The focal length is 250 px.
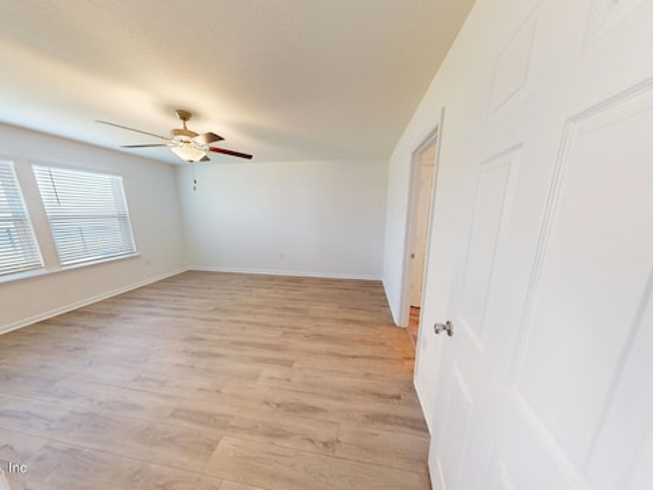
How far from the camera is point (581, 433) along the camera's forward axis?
41 centimetres

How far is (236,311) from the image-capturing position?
3.25 m

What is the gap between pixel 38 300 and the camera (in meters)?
3.09

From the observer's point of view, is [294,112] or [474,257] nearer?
[474,257]

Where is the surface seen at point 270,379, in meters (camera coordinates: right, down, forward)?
(-0.45, 1.10, 2.03)

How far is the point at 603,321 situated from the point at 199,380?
242cm

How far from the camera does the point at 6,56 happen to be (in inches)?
60.3

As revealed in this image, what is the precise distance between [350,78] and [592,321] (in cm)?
175

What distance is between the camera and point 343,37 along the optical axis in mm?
1253

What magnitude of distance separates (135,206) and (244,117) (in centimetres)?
307

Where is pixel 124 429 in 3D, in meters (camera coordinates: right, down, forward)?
(-1.29, 1.19, 1.63)

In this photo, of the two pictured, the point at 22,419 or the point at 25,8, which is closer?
the point at 25,8

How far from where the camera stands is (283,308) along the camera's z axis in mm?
3301

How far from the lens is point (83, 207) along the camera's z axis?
140 inches

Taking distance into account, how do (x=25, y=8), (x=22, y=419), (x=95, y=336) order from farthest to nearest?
1. (x=95, y=336)
2. (x=22, y=419)
3. (x=25, y=8)

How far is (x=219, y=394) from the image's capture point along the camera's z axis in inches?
74.6

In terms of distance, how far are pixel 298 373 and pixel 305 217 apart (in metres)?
2.91

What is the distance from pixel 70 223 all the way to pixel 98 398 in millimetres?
2695

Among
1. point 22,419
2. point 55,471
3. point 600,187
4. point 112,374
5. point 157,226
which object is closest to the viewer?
point 600,187

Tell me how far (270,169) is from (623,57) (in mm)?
4480

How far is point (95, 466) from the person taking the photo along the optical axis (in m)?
1.42

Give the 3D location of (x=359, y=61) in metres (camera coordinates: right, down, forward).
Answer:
(0.21, -1.08, 1.44)

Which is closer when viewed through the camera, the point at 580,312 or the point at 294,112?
the point at 580,312
